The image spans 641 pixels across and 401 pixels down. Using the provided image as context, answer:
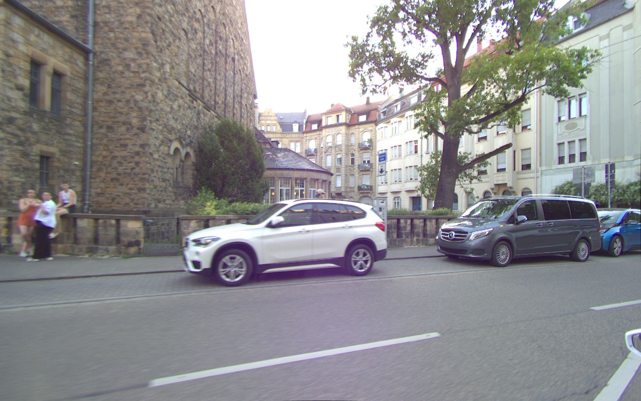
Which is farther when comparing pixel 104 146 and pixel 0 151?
pixel 104 146

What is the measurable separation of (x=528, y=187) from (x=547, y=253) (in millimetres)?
23901

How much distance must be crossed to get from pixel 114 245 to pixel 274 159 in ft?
78.4

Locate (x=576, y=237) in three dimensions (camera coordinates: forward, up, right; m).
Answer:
(9.78, -1.00, 7.55)

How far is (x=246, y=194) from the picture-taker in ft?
53.9

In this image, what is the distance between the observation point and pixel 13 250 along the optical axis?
884 cm

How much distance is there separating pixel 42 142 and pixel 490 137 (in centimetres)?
3570

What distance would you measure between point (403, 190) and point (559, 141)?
22.2 m

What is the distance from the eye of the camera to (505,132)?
32.5 m

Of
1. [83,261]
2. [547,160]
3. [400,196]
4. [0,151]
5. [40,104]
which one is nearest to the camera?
[83,261]

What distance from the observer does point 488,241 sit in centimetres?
843

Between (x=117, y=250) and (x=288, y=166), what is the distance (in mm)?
22801

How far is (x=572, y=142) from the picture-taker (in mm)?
27643

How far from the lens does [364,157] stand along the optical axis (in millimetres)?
57872

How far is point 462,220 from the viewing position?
360 inches

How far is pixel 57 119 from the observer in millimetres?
11050

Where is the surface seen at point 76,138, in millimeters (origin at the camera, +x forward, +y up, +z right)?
(11933, 2247, -8929)

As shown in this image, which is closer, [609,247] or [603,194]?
[609,247]

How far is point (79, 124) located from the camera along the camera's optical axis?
473 inches

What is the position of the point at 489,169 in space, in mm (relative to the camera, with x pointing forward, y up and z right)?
(34153, 3363, 17267)

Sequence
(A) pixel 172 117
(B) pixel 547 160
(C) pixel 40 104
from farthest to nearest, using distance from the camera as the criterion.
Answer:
(B) pixel 547 160, (A) pixel 172 117, (C) pixel 40 104

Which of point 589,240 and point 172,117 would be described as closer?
point 589,240

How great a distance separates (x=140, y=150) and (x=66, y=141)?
7.71 ft
